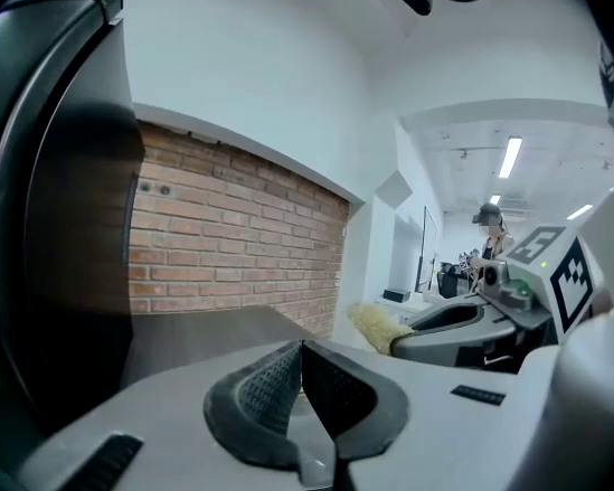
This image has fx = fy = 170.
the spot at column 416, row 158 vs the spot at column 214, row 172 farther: spot at column 416, row 158
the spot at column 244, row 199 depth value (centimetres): 69.1
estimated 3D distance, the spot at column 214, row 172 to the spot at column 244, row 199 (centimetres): 16.6
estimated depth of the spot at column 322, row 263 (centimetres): 105.5
